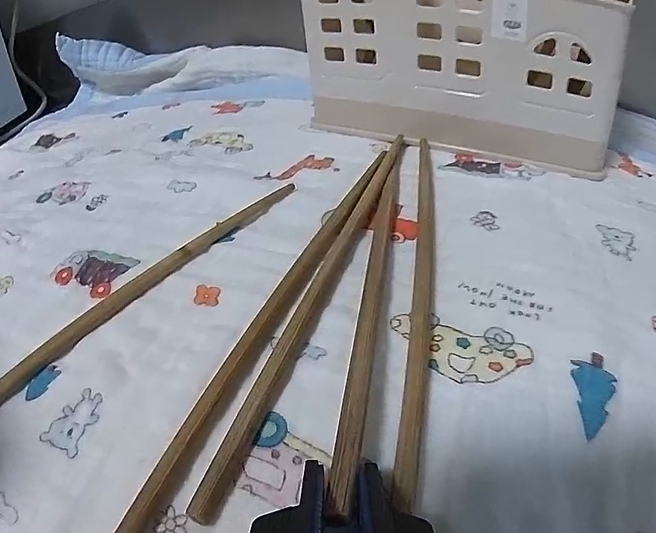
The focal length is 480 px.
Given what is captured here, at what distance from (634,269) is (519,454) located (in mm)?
117

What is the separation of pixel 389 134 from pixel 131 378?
0.209 meters

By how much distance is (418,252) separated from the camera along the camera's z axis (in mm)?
195

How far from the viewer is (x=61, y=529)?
0.377ft

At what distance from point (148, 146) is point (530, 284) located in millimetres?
277

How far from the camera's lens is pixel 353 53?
273mm

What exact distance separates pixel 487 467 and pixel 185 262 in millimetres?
153

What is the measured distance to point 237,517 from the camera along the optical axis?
0.117 meters

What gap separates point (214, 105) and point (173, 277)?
0.750 ft

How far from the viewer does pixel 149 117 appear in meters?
0.388

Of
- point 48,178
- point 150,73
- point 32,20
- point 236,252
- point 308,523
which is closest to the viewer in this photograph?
point 308,523

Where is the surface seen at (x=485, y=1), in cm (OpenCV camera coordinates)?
(7.9, -14.2, 21.5)

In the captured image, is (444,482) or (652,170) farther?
(652,170)

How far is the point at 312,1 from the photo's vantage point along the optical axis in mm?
263

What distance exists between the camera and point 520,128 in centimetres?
25.1

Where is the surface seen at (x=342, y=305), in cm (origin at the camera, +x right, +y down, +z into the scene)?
(0.5, 1.4, 17.9)

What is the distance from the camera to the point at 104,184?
291mm

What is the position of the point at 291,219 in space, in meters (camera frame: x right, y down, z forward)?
(-0.017, -0.023, 0.229)

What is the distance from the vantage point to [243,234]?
0.223 meters

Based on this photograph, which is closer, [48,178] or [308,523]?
[308,523]

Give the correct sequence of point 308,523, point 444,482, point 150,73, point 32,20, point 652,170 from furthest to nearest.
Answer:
point 32,20, point 150,73, point 652,170, point 444,482, point 308,523

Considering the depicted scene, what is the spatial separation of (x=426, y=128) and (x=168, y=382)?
20.6 cm
